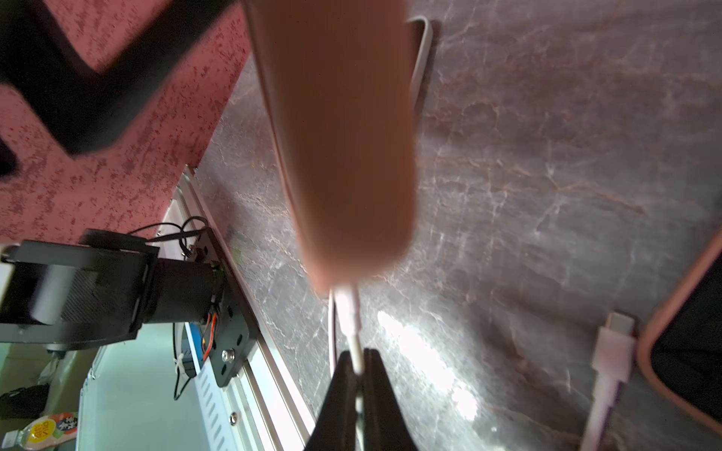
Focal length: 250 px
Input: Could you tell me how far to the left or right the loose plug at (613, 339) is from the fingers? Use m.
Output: 0.103 metres to the right.
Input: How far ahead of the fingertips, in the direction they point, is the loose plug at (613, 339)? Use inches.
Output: 0.4 inches.
